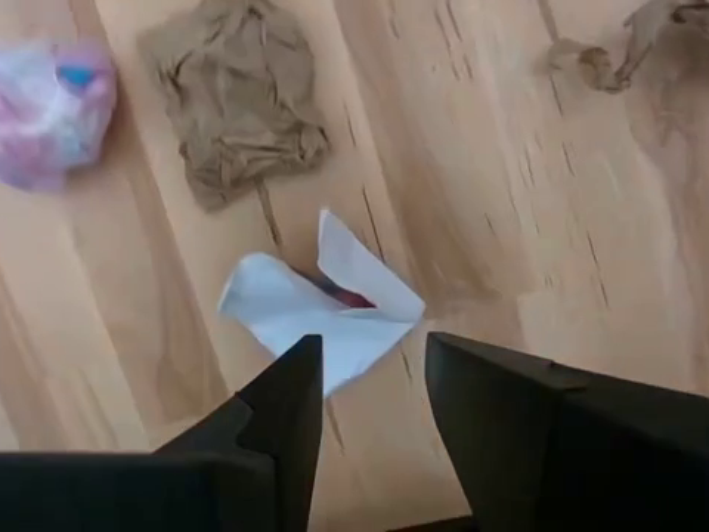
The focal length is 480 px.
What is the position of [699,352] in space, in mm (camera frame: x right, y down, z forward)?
(131, 33, 187)

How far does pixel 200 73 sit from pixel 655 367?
205mm

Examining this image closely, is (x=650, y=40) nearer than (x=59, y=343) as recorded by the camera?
Yes

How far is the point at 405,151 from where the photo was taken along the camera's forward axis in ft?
0.597

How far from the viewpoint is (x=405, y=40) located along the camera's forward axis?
0.575ft

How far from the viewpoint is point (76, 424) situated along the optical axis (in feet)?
0.693

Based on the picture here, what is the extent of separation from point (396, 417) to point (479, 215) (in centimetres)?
8.9

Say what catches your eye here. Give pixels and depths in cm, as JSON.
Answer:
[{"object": "white paper scrap", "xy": [319, 302], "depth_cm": 18.8}, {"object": "brown paper wad", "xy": [235, 90], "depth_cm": 17.6}, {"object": "pink wrapper", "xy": [34, 89], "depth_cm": 16.4}]

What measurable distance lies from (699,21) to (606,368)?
125 millimetres

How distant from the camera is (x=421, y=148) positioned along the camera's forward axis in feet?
0.595

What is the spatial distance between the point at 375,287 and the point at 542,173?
7.5 cm

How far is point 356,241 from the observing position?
0.187 meters

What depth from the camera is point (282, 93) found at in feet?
0.585

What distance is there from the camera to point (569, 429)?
0.206ft

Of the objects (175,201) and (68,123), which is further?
(175,201)

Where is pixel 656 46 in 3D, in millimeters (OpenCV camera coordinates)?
(104, -76, 170)

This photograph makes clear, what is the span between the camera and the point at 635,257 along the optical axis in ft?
0.599
